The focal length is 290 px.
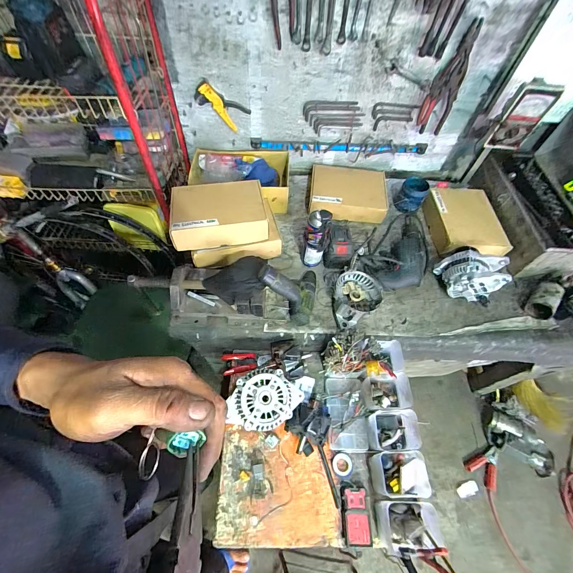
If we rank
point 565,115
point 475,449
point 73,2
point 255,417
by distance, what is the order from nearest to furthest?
point 255,417 → point 73,2 → point 565,115 → point 475,449

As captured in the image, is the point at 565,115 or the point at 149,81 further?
the point at 565,115

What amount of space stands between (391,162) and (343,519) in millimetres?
1168

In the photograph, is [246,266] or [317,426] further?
[246,266]

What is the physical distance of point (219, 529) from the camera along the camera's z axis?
65.1cm

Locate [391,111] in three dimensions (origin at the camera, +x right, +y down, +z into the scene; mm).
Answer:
(355, -590, 983)

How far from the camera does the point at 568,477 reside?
1.201 metres

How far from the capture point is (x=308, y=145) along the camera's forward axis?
108.3 cm

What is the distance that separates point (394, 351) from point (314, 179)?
704 millimetres

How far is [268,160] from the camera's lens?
1114 millimetres

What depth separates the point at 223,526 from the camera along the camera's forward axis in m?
0.654

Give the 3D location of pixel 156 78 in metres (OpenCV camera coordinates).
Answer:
(-0.411, -0.656, 0.920)

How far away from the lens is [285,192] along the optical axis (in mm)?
999

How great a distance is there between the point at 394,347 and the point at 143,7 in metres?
1.142

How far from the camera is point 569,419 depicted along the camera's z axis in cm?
118.6

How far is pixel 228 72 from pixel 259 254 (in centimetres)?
56.5

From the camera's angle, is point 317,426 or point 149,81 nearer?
point 317,426

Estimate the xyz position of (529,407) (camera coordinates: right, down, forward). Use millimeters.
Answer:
(1016, 505, 1218)

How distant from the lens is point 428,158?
1.144 m

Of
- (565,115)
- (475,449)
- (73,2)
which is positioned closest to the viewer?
(73,2)

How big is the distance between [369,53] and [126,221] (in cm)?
95.8

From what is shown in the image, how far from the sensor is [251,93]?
3.081 feet

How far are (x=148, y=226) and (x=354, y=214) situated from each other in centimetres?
76.6
